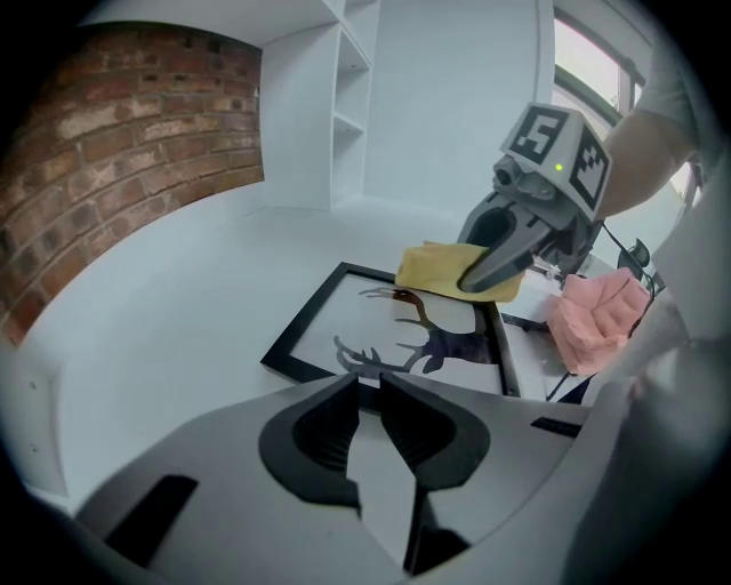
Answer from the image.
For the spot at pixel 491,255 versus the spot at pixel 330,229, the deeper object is the spot at pixel 330,229.
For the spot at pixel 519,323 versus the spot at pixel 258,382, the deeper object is the spot at pixel 519,323.
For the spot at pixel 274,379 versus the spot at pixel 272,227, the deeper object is the spot at pixel 272,227.
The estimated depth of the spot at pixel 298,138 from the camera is 33.7 centimetres.
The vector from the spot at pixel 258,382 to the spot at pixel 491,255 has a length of 22.6 centimetres.
